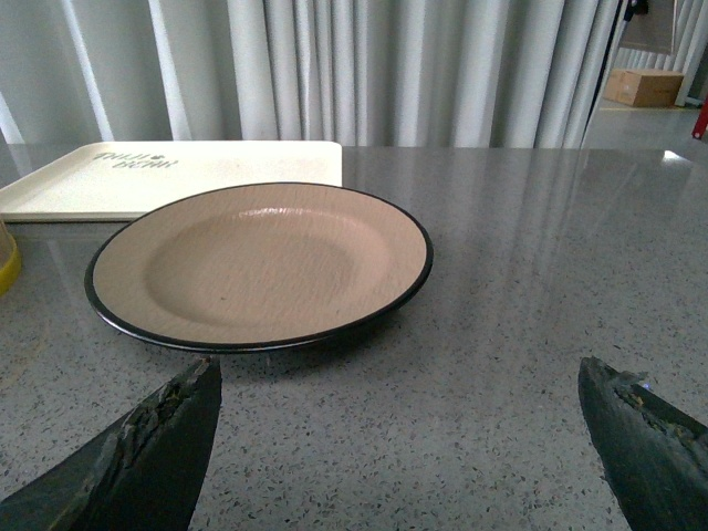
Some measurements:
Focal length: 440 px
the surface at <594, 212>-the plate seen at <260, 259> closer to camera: The plate seen at <260, 259>
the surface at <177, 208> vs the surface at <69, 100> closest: The surface at <177, 208>
